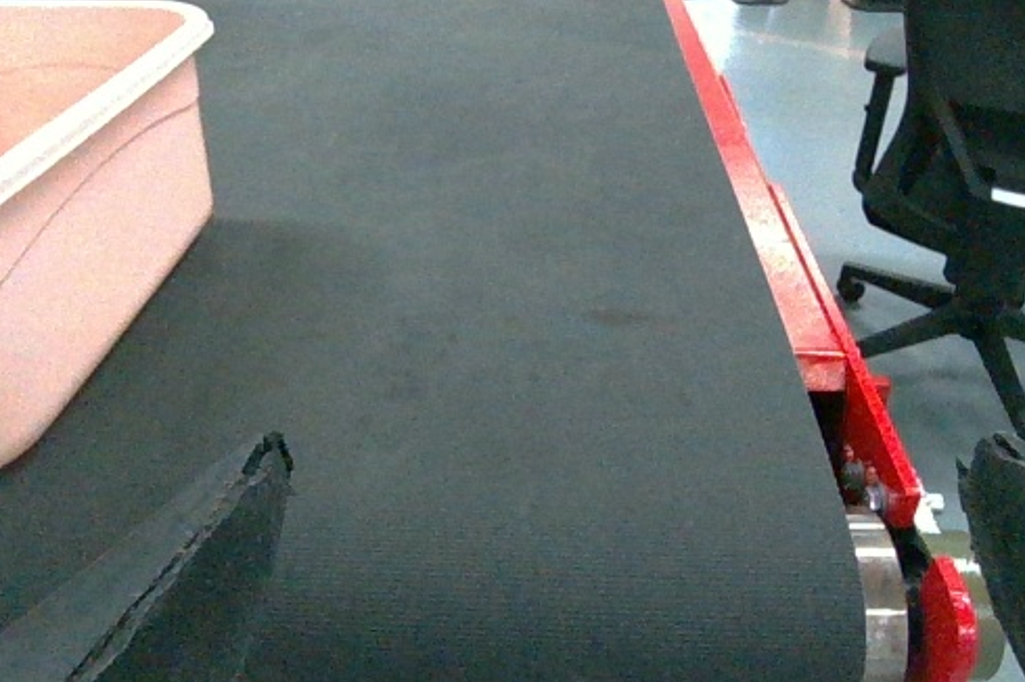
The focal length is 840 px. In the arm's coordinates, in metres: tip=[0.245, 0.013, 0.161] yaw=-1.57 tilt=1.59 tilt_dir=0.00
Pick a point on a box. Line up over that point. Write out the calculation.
Box: at (9, 210)
Spot straight below the gripper: below the image
Error right in the image ≈ -0.239 m
Error up in the image ≈ 0.237 m
Image right, in the arm's axes = (cos(yaw), sin(yaw)) = (cos(-1.57), sin(-1.57)) = (0.001, -1.000)
Image up, in the arm's axes = (-sin(yaw), cos(yaw)) = (1.000, 0.001)
Move = error right × image right + error up × image up = -0.239 × (0.001, -1.000) + 0.237 × (1.000, 0.001) = (0.237, 0.239) m
Target = tip + move = (0.245, 0.013) + (0.237, 0.239) = (0.482, 0.252) m
Length of the move = √(0.237² + 0.239²) = 0.337 m
Lined up already (within 0.02 m)? 0.337 ≥ 0.02, so no
